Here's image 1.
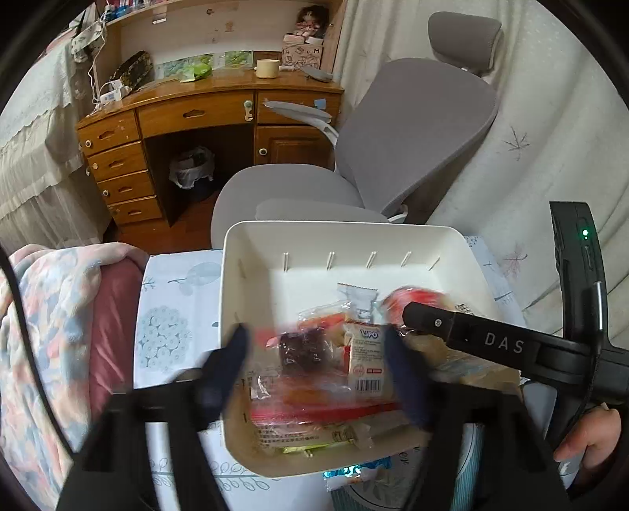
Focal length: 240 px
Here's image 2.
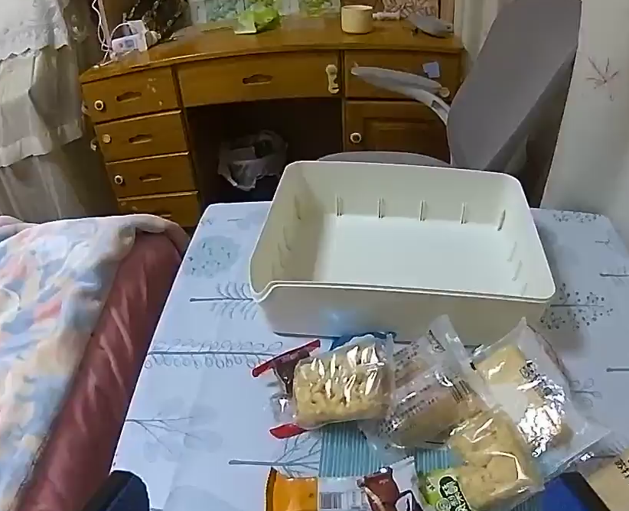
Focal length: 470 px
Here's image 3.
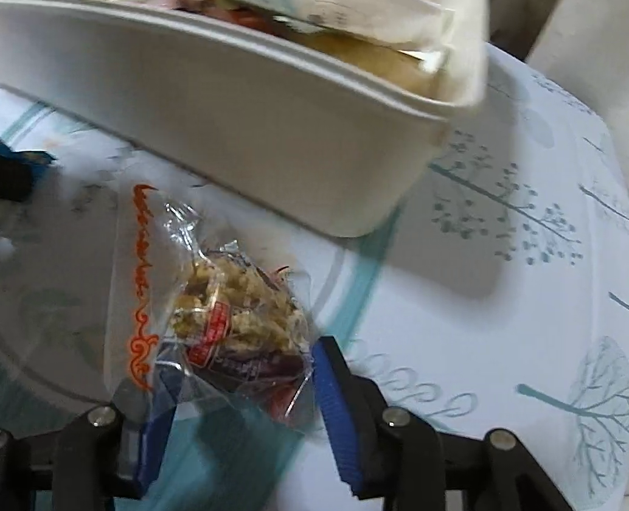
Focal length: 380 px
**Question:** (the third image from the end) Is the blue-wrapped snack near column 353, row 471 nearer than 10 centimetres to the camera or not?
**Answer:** Nope

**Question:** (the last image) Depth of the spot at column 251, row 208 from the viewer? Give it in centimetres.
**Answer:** 17.1 centimetres

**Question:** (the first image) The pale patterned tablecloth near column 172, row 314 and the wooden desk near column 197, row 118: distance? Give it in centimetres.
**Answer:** 84.2 centimetres

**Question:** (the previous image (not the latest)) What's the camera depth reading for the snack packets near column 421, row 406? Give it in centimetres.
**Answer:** 43.0 centimetres

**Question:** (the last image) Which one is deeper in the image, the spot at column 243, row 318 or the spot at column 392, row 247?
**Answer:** The spot at column 392, row 247

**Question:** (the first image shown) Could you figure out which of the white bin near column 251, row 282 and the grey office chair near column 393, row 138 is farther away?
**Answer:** The grey office chair

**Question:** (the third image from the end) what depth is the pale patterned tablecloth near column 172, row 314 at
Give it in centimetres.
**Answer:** 26.8 centimetres

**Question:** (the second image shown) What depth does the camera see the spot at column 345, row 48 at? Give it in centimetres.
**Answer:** 126.4 centimetres

